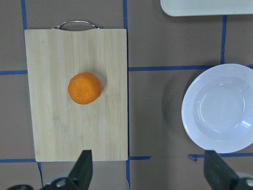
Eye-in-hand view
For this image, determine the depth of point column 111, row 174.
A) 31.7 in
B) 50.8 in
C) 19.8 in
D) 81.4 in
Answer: C
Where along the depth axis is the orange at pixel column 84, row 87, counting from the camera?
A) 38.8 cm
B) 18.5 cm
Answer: A
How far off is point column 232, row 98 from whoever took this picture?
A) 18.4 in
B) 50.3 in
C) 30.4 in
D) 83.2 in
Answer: A
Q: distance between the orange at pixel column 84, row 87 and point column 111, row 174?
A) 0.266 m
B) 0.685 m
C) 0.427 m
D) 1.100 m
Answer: A
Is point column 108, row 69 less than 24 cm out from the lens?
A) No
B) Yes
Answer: A
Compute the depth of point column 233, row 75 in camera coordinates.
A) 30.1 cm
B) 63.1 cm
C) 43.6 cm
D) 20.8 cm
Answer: C
